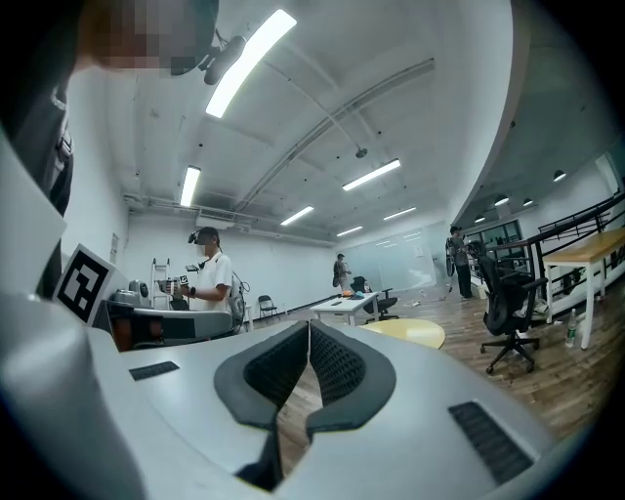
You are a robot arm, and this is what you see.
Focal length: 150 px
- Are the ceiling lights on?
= Yes, they are on.
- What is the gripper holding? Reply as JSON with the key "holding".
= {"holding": null}
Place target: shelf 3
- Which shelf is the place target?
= Shelf 3
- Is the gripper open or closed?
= The gripper looks closed or nearly closed, with its fingertips meeting at the far end.
- From the camera's point of view, is the surface at <334, 154> or the yellow table located at <406, 331> farther away?
= surface at <334, 154>
- Where along the depth axis is the surface at <222, 168>, counting from the camera (centimeters)? Digits only.
= 261
